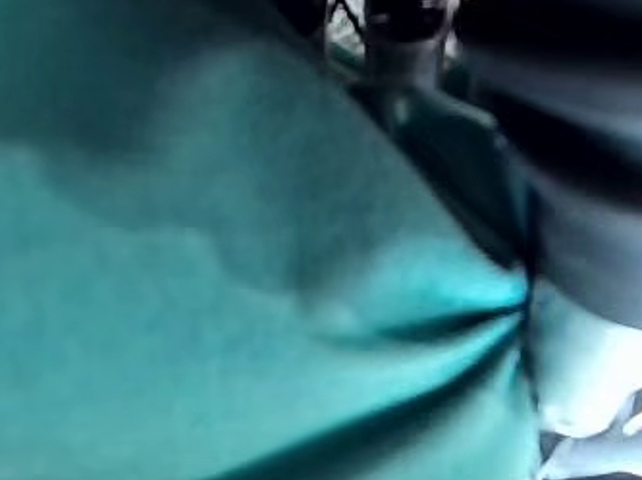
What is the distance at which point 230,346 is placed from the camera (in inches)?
3.30

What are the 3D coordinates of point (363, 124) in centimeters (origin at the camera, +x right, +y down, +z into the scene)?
(0.6, -1.6, 8.0)

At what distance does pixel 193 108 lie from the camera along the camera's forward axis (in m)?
0.081

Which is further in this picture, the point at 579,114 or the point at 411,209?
the point at 411,209

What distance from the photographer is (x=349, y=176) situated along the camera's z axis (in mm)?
79

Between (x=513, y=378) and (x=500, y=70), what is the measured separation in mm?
50

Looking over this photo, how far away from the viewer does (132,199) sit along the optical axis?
82 mm

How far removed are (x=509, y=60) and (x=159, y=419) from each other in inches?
2.69

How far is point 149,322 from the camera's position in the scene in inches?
3.26

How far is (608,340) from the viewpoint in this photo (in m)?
0.077

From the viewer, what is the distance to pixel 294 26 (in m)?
0.089

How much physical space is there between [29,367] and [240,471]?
3.3cm

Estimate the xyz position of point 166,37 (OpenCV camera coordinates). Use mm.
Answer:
(-21, -28, 82)

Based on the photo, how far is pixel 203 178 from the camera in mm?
81

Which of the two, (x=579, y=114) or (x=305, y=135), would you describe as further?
(x=305, y=135)

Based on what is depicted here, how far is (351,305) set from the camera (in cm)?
8.0

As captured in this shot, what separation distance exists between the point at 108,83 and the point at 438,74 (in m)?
0.055

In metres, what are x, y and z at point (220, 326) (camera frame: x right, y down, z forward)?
(-0.014, 0.012, 0.083)

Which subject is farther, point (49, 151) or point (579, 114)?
point (49, 151)
